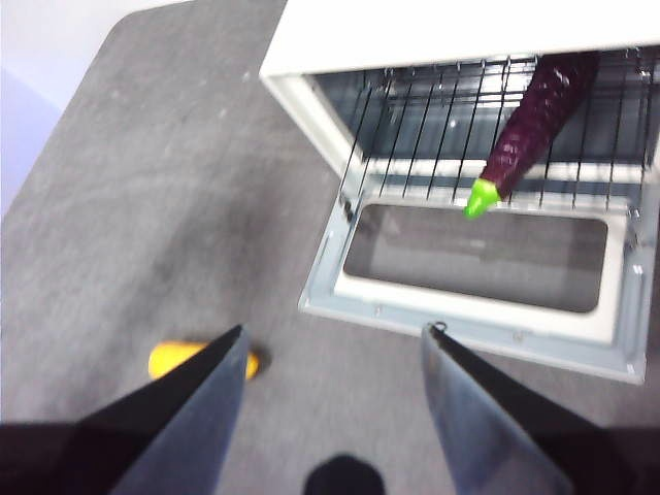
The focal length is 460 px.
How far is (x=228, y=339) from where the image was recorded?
116 millimetres

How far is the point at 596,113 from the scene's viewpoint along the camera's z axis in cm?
41.9

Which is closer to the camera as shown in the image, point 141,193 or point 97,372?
point 97,372

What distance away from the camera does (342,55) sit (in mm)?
334

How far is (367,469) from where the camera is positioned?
40.8 cm

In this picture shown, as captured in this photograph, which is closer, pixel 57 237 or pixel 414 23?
pixel 414 23

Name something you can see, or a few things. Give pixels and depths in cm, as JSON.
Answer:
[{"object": "dark purple eggplant", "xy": [536, 120], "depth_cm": 34.6}]

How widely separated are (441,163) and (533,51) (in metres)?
0.166

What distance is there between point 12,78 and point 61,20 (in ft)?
1.347

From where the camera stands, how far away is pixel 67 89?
1.333 meters

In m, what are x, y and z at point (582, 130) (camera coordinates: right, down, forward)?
(0.217, -0.103, 0.416)

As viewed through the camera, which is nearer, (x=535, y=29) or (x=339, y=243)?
(x=535, y=29)

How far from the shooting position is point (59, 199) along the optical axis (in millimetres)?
760

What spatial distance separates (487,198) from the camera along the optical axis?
14.11 inches

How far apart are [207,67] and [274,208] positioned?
320 millimetres

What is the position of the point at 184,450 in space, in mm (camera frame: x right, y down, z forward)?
(-29, 38, 87)

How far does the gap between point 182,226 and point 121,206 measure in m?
0.134

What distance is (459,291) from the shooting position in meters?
0.440
